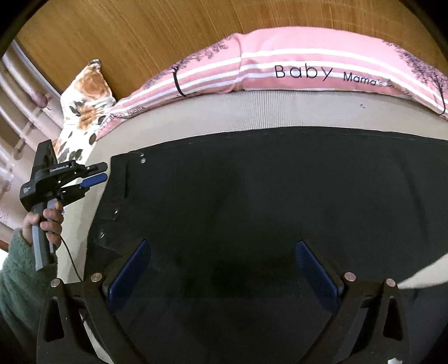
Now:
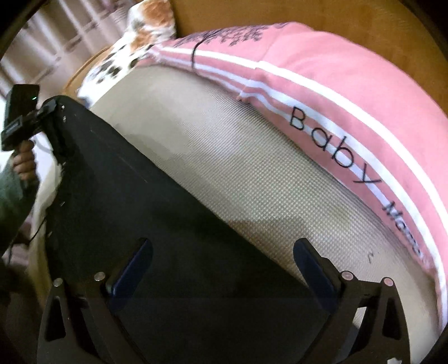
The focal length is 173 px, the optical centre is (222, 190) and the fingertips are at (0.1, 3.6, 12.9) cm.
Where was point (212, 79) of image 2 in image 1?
[202, 90]
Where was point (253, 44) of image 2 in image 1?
[226, 51]
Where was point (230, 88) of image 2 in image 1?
[222, 85]
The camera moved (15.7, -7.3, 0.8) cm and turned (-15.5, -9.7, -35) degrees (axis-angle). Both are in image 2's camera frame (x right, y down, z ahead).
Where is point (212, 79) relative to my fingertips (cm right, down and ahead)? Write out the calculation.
Match in image 1: (202, 90)
Lens distortion: too large to triangulate
Depth ~ 21.8 cm
Right of the camera ~ -1.4 cm
Down from the camera ~ -16.4 cm
Offset = (right, down, depth) - fingertips = (-1.4, -16.4, 21.8) - (0.1, 3.6, 12.9) = (-1.5, -20.0, 8.9) cm
Between the fingers? no
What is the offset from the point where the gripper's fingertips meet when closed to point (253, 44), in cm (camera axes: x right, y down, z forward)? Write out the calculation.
Match in image 1: (226, 51)
Lens distortion: too large to triangulate
Depth ~ 13.6 cm
Right of the camera ~ 3.3 cm
Down from the camera ~ -15.8 cm
Offset = (right, down, depth) - fingertips = (3.3, -15.8, 13.6) - (0.1, 3.6, 12.9) = (3.2, -19.4, 0.7) cm
Between the fingers? no
